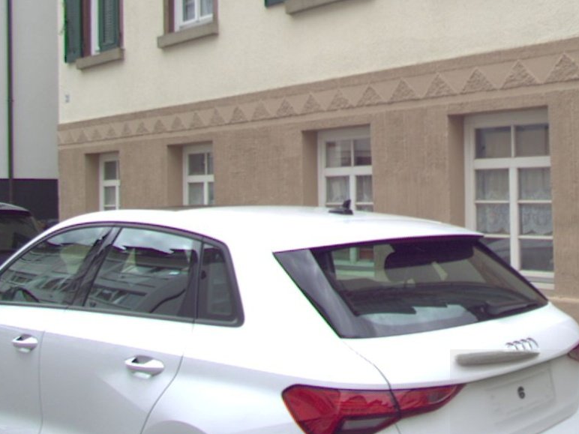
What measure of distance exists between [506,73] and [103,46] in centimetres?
649

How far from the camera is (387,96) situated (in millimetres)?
6680

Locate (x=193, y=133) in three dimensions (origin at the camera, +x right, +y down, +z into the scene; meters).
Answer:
(-1.11, -0.97, 8.97)

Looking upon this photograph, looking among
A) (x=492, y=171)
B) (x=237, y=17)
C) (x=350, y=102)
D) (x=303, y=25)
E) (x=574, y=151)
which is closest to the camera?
(x=574, y=151)

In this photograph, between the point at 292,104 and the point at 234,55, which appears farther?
the point at 234,55

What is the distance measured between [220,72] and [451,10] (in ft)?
10.7

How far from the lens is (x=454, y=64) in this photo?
609 cm

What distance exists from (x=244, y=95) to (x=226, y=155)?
2.35ft

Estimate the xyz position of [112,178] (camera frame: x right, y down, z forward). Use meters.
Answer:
(-2.55, -0.57, 11.36)

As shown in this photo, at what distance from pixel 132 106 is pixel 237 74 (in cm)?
225

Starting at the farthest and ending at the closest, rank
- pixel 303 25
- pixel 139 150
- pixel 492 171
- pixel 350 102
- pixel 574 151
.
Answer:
pixel 139 150, pixel 303 25, pixel 350 102, pixel 492 171, pixel 574 151

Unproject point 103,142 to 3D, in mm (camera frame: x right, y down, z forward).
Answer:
(-2502, -993, 10526)

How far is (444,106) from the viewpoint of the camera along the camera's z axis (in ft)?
20.3

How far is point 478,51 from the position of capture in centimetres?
589

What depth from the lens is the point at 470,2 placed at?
5983 millimetres

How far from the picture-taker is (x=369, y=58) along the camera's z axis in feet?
22.4

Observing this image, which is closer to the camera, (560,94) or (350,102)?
(560,94)

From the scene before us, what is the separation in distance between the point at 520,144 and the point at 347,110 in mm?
1754

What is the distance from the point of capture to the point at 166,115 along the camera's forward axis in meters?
9.40

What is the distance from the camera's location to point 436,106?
625 centimetres

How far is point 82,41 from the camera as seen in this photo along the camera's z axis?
11.0 metres

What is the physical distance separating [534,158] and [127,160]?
19.4ft

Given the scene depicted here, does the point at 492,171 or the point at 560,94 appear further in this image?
the point at 492,171
